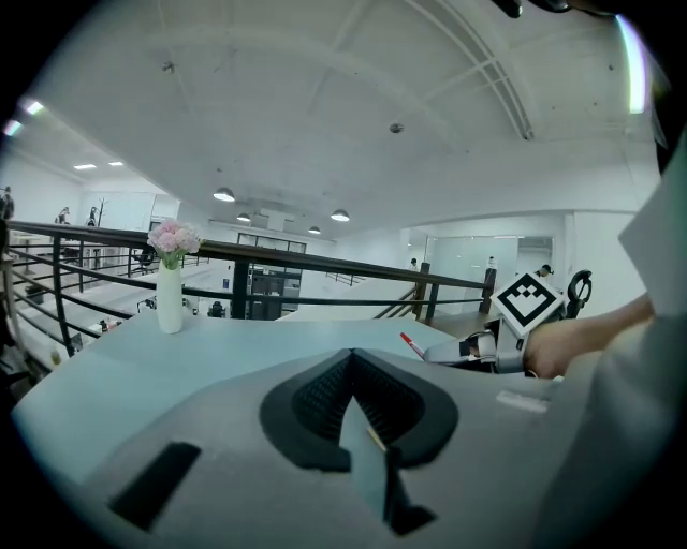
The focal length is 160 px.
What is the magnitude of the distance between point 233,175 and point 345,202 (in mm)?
3568

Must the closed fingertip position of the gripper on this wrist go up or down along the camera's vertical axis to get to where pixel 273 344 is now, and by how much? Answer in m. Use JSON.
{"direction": "down", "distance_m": 0.155}

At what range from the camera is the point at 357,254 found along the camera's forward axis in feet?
19.212

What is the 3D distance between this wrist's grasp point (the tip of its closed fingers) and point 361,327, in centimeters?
58.8

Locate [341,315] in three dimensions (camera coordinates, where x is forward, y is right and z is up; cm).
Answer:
(223.8, -10.5, -61.8)

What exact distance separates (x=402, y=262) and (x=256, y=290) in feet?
21.136

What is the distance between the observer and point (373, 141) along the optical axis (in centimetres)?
271.4

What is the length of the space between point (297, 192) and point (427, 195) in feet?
12.666

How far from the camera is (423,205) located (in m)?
3.230

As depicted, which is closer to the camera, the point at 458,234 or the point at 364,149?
the point at 364,149

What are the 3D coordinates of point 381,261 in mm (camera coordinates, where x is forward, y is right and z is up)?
(4755, 959, 328)

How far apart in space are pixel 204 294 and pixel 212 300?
7.020 m

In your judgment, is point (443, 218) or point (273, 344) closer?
point (273, 344)

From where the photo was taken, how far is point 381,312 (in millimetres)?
2682

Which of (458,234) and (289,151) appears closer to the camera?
(289,151)

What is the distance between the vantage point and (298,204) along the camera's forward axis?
5600mm

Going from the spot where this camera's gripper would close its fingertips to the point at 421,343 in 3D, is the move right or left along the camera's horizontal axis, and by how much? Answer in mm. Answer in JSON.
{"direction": "right", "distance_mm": 268}

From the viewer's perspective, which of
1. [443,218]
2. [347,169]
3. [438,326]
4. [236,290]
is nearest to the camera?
[236,290]

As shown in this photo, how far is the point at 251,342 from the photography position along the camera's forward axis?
0.395m

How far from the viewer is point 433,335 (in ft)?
2.174

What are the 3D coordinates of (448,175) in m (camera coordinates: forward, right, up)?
(2.686, 1.986, 1.954)

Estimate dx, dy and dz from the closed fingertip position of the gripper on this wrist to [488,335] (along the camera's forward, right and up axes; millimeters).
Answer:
(41, 159, -22)

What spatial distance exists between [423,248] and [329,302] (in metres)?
4.977

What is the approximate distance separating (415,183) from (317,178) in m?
2.609

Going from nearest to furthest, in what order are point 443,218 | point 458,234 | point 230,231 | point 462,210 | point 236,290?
point 236,290, point 462,210, point 443,218, point 458,234, point 230,231

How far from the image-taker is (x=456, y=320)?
1.163m

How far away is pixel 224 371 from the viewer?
258 millimetres
